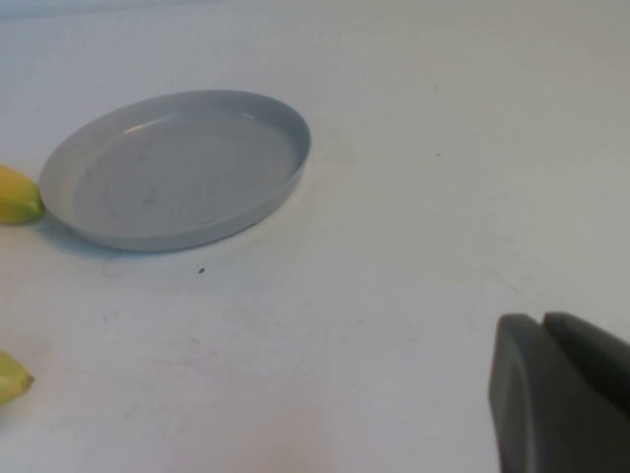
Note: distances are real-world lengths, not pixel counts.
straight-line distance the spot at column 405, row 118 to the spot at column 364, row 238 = 0.148 metres
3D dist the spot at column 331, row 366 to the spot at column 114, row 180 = 0.232 metres
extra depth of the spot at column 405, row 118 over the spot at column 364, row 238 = 0.105 metres
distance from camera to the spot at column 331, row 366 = 0.291 metres
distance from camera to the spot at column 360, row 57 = 0.559 metres
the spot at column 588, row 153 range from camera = 0.408 metres
